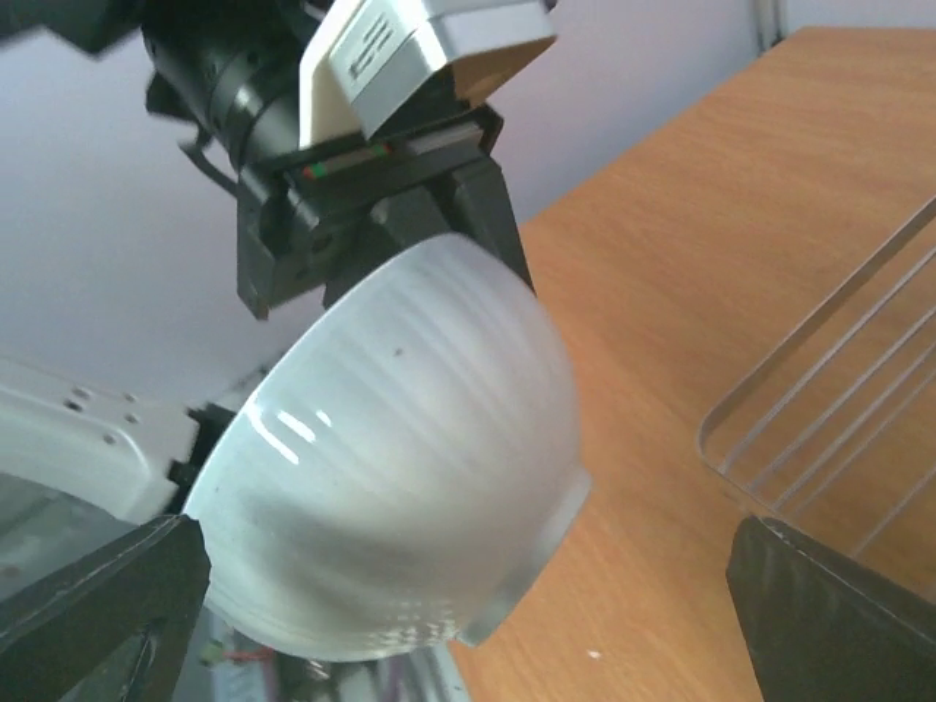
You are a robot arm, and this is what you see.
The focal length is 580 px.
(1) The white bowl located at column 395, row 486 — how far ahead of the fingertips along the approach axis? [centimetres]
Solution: Roughly 1.5 cm.
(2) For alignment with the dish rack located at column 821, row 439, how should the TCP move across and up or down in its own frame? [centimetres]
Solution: Right: 21.2 cm and down: 12.7 cm.
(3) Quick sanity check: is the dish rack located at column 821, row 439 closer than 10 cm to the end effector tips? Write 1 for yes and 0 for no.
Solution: 0
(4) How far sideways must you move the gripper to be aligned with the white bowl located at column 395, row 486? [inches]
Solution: Left: 0.5 in.
